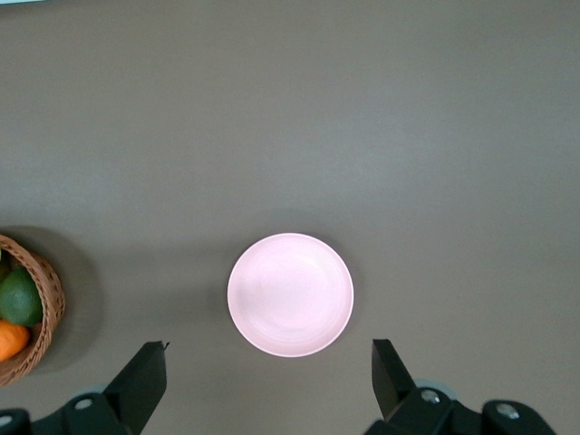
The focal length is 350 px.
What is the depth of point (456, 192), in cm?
55.9
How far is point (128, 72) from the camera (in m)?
0.556
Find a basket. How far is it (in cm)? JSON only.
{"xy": [16, 366], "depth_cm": 52.3}
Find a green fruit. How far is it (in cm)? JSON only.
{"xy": [21, 305], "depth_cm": 50.6}
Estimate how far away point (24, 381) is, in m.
0.594
